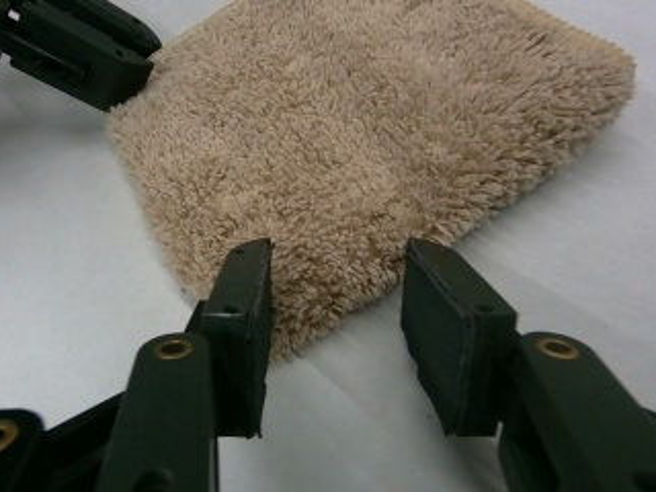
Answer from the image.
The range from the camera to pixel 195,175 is 139 millimetres.
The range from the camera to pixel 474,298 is 71 millimetres.
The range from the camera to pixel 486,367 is 68 millimetres.
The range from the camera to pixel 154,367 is 60 millimetres.
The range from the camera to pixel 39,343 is 126 millimetres.
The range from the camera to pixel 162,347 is 65 millimetres.
